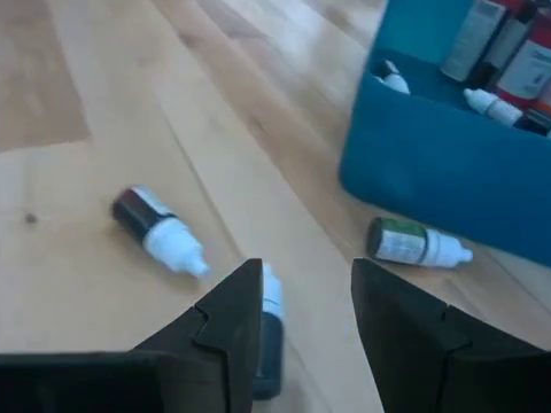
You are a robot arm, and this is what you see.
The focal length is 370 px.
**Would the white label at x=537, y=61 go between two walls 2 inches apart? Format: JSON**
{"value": true}

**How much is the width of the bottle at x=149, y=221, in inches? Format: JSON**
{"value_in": 0.7}

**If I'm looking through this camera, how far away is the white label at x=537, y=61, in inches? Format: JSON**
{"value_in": 10.5}

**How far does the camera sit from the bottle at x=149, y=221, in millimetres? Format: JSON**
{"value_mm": 147}

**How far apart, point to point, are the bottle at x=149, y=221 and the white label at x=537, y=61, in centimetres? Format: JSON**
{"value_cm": 29.0}

